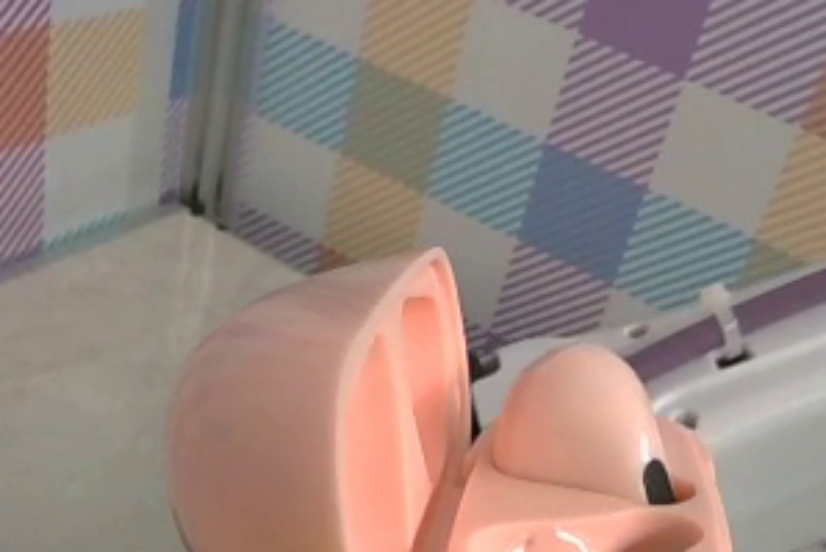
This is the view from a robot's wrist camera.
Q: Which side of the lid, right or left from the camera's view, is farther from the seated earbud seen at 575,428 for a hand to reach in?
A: Left.
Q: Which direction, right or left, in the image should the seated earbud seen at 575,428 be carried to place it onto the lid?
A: Left.
